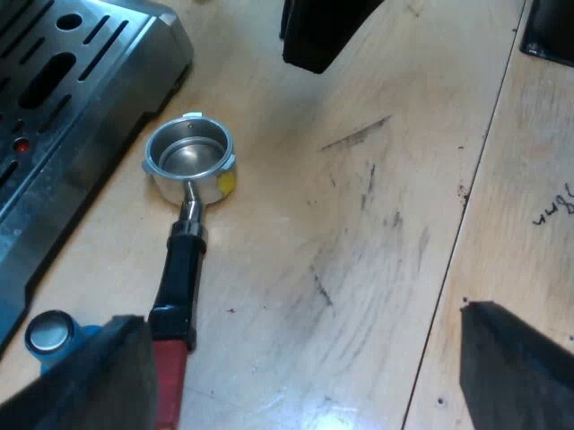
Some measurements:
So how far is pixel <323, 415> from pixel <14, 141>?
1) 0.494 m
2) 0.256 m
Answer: 2
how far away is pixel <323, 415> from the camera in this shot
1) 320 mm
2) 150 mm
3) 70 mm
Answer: 1
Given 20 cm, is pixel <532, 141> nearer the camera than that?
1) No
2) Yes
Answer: 1
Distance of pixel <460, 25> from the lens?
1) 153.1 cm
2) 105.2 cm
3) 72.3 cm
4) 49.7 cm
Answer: 4
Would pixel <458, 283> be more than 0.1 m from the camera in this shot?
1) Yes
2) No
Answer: 1
